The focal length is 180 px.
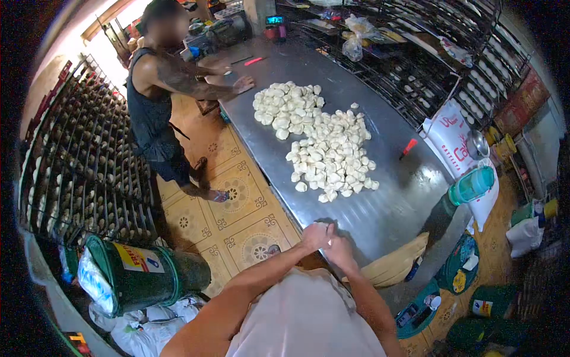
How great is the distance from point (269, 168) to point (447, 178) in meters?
0.91

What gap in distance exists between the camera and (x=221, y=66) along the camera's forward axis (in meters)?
1.06

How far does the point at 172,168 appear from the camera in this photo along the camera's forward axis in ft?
3.92

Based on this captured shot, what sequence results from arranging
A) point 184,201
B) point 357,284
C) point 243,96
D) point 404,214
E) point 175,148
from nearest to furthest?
point 357,284
point 404,214
point 243,96
point 175,148
point 184,201

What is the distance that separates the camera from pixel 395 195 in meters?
0.69

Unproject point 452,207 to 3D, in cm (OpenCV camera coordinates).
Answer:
(79.0, 13.8, 63.5)

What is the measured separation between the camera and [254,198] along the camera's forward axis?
155.3 centimetres

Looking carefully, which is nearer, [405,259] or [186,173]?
[405,259]

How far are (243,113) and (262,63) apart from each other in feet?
1.75

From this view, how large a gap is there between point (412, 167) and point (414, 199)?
0.15 metres

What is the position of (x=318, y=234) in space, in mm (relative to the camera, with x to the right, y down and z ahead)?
(84, 175, 557)

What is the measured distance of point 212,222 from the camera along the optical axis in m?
1.51

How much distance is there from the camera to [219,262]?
1.39 metres

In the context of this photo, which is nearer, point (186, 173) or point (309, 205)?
point (309, 205)

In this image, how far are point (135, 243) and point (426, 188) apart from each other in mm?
1870

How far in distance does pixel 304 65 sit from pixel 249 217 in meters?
1.28

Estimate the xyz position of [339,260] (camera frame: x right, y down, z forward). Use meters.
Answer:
(0.147, 0.249, 0.511)

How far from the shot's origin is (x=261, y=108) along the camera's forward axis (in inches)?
33.31

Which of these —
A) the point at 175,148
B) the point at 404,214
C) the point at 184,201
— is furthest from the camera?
the point at 184,201

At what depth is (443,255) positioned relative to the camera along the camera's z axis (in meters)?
0.60

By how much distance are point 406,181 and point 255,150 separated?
2.330ft

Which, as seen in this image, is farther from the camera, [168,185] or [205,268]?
[168,185]

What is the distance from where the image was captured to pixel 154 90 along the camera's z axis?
909 mm
